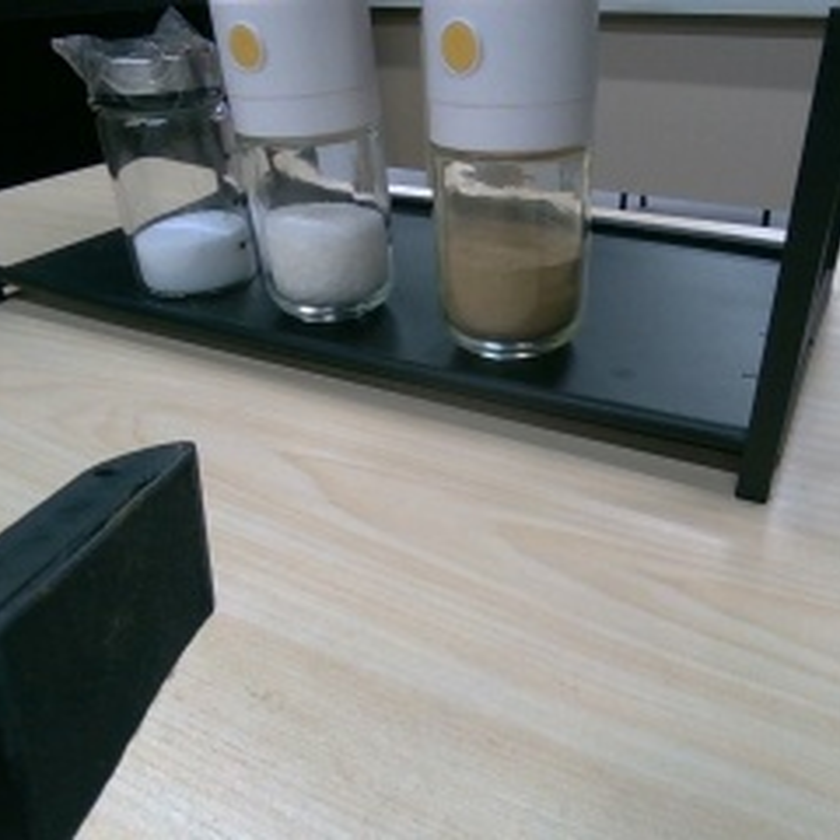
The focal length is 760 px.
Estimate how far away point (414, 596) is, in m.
0.210
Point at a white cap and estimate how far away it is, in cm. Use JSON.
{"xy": [505, 47], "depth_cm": 23.8}
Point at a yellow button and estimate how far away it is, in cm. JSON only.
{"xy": [460, 40], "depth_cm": 24.1}
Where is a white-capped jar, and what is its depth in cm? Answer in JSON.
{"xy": [295, 43], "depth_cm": 27.4}
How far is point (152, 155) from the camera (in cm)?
33.2
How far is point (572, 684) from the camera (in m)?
0.184
